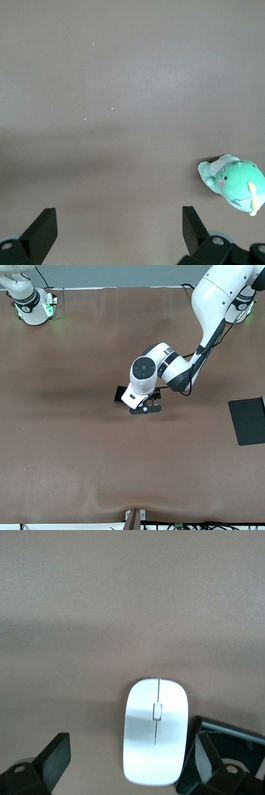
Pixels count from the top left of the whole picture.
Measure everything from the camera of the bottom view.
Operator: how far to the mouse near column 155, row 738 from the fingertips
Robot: 0.031 meters
